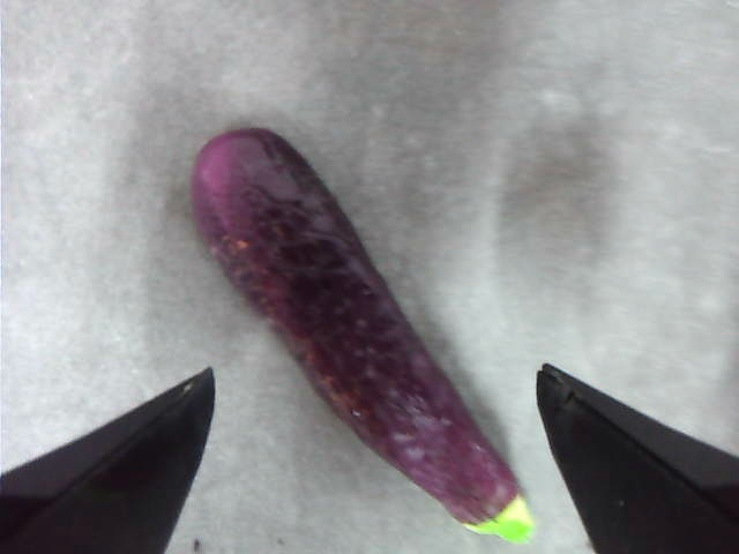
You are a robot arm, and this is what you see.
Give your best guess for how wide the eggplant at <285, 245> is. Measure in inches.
1.4 inches, roughly.
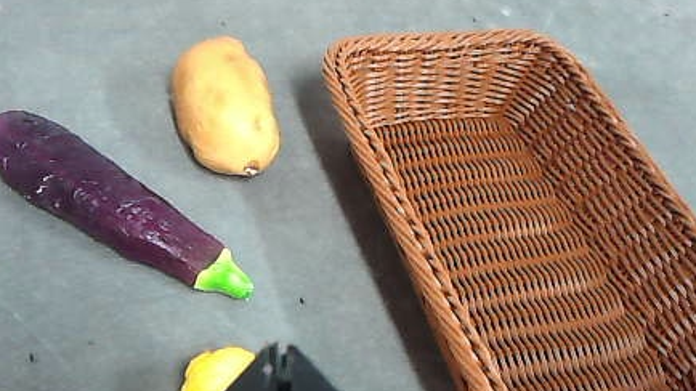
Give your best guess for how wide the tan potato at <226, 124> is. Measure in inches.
2.4 inches, roughly.
